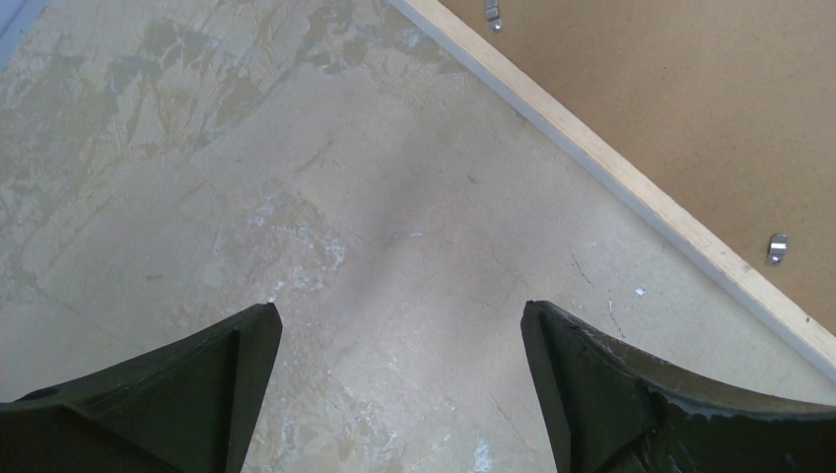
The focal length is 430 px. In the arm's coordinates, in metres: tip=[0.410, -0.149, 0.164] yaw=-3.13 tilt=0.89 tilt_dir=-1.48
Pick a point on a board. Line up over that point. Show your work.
Board: at (670, 89)
Where the gripper would land: (432, 287)
Gap right in the image ≈ 0.161 m
Gap up in the image ≈ 0.134 m
Image right, in the arm's axes = (cos(yaw), sin(yaw)) = (cos(-3.13), sin(-3.13)) = (-1.000, -0.012)
Image up, in the arm's axes = (-sin(yaw), cos(yaw)) = (0.012, -1.000)
Move = gap right × image right + gap up × image up = 0.161 × (-1.000, -0.012) + 0.134 × (0.012, -1.000) = (-0.159, -0.136) m
Goal = tip + move = (0.410, -0.149) + (-0.159, -0.136) = (0.251, -0.285) m
Distance to move = √((-0.159)² + (-0.136)²) = 0.209 m
Lined up before the move (within 0.02 m)? 0.209 ≥ 0.02, so no
